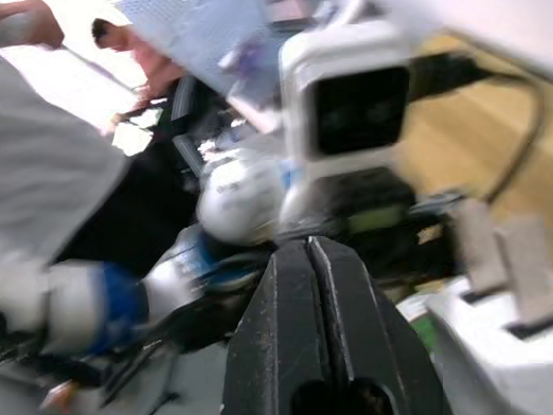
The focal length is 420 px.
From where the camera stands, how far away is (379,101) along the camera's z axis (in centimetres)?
15.4

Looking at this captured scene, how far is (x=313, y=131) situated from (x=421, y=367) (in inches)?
4.43

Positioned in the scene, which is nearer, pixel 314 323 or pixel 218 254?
pixel 314 323

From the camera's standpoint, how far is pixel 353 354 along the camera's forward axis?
6.0 cm

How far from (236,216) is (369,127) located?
0.128 metres

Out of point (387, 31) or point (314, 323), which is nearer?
point (314, 323)

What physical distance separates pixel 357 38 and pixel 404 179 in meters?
0.059

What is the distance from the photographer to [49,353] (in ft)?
0.849

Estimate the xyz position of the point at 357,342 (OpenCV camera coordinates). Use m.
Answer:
(0.012, 0.020, 0.062)

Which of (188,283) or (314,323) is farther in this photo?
(188,283)

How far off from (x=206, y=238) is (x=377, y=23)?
7.24 inches

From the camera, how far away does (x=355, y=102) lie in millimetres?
153

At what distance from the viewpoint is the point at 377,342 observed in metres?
0.063

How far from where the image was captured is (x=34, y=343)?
0.251m

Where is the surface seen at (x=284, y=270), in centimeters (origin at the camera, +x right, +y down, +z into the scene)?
(0.2, 1.2, 8.0)

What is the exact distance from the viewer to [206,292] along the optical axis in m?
0.285

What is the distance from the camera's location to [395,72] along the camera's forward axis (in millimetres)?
148
